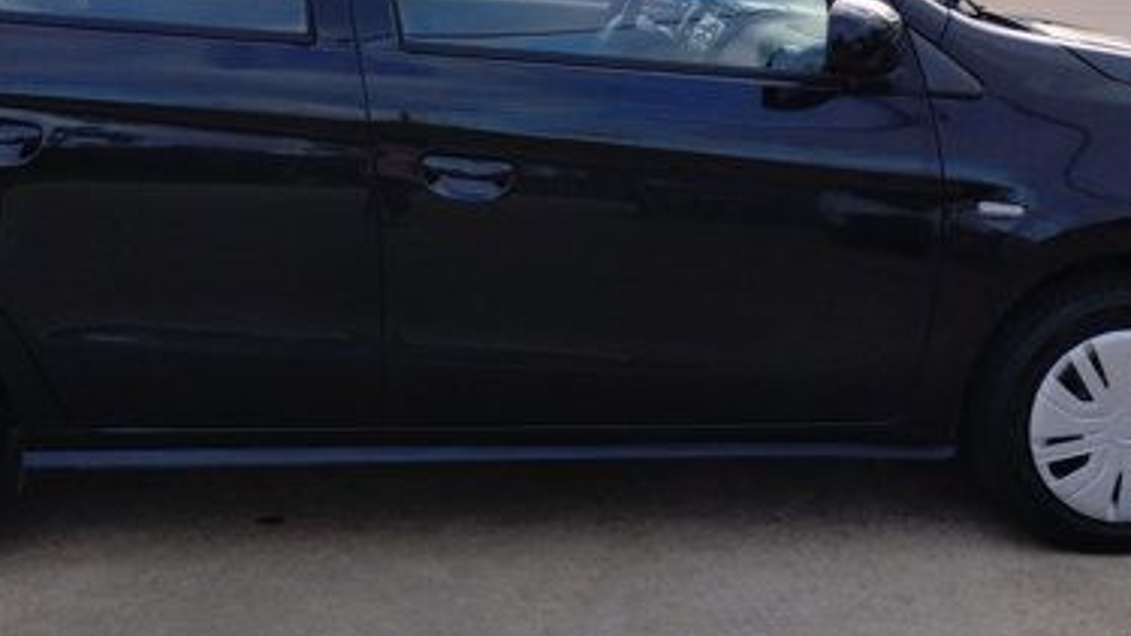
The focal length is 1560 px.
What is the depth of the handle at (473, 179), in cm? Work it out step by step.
Edges: (422, 175), (512, 185)
Real size ≈ 16.5 cm
Size in pixels = √((512 - 422)² + (185 - 175)²) = 91 px
Depth = focal length · real size / size in pixels = 1560 · 16.5 / 91 = 282.9 cm
